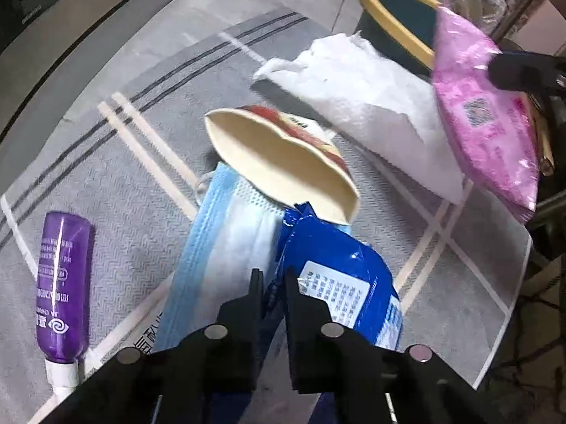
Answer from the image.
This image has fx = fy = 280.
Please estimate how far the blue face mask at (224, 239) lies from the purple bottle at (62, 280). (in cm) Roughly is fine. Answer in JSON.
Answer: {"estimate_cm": 10}
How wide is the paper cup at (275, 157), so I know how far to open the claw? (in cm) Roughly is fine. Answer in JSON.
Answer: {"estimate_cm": 4}
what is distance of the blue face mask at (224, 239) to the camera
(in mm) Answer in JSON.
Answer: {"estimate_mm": 145}
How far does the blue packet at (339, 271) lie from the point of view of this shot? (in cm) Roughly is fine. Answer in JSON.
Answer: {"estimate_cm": 13}
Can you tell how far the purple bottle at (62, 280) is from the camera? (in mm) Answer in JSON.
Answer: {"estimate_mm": 124}
